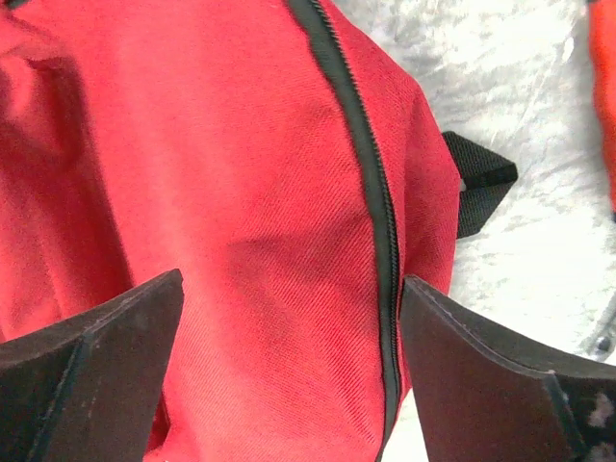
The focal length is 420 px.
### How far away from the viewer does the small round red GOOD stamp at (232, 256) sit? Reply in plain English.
I can't spot any small round red GOOD stamp.

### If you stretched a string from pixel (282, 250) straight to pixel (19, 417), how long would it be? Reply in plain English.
Somewhere around 9.9cm.

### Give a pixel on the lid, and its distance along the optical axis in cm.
I can't tell, because I don't see any lid.

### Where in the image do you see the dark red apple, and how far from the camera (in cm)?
I'd need a view that shows the dark red apple, and this one doesn't.

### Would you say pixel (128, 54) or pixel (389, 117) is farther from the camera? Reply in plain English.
Pixel (128, 54) is more distant.

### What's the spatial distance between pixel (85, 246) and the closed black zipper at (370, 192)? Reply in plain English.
Just about 16.3cm.

